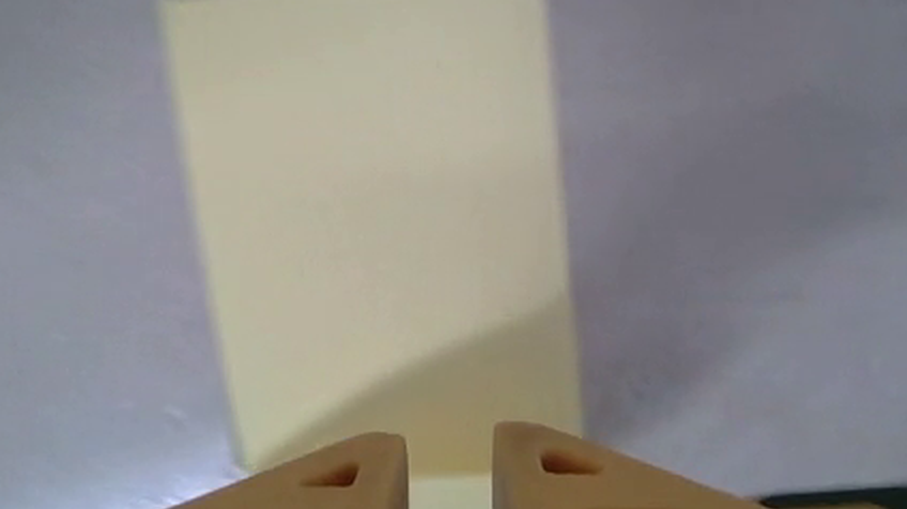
Prompt: How far are you from the paper at pixel [366, 118]? Measure from the fingertips. Tell me briefly.
Response: 10.3cm.

